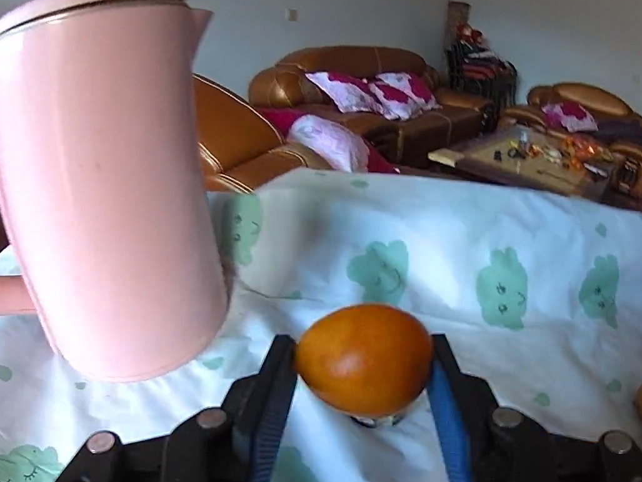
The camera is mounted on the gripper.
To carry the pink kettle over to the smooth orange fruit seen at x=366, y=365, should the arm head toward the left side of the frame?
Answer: No.
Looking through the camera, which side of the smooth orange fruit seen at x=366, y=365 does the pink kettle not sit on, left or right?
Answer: Right.
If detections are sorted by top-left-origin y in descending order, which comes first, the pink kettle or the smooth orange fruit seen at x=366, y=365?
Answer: The smooth orange fruit.
